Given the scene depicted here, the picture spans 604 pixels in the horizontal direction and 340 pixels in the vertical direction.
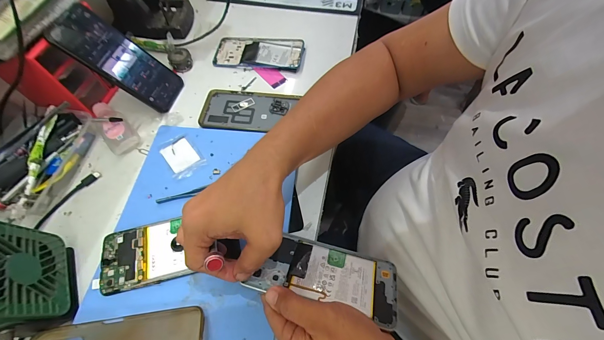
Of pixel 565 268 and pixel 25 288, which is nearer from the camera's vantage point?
pixel 565 268

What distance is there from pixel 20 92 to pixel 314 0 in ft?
1.810

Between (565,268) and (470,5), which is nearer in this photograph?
(565,268)

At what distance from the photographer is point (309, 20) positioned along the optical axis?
0.563 meters

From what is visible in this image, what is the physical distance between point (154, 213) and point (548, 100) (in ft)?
1.350

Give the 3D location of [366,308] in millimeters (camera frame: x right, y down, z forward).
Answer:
(64, 138, 265)

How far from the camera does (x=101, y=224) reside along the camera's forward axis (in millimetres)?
358

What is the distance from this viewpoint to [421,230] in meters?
0.303

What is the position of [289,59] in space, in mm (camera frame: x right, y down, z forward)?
(-22, -201, 486)

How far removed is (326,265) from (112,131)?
0.369 meters

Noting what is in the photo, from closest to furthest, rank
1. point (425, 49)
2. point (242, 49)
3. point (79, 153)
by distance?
1. point (425, 49)
2. point (79, 153)
3. point (242, 49)

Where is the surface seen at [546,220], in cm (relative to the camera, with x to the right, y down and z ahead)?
(15.4, 3.2, 16.9)

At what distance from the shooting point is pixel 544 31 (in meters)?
0.195

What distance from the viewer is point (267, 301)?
26.3 centimetres

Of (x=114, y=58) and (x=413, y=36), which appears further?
(x=114, y=58)

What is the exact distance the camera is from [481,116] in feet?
0.798

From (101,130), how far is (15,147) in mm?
99

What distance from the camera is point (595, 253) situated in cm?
14.2

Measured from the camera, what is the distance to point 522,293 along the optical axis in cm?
17.5

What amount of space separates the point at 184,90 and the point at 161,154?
13.8 centimetres

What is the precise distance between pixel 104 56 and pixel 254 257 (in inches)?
15.10

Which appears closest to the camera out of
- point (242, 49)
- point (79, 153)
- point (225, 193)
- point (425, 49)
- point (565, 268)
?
point (565, 268)

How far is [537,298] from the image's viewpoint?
16.7 cm
